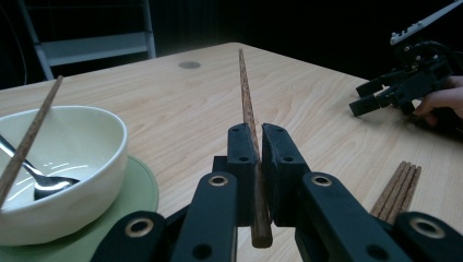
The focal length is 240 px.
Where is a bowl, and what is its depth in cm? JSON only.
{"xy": [78, 150], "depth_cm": 22.5}
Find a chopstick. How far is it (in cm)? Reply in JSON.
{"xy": [394, 199], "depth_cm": 24.0}
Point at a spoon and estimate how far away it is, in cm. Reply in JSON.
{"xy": [50, 185], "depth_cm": 18.8}
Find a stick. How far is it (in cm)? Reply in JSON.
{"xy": [261, 230], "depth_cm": 7.6}
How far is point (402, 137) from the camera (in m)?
0.347
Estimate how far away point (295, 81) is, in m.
0.502
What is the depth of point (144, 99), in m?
0.385
